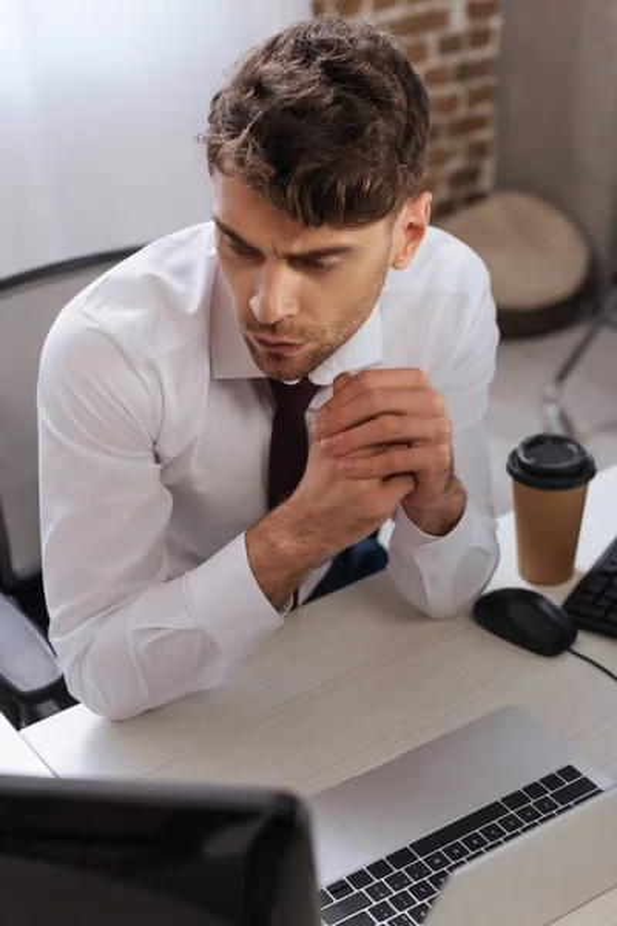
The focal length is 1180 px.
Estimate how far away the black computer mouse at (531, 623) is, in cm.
122.2
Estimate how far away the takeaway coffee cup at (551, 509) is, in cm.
128.5
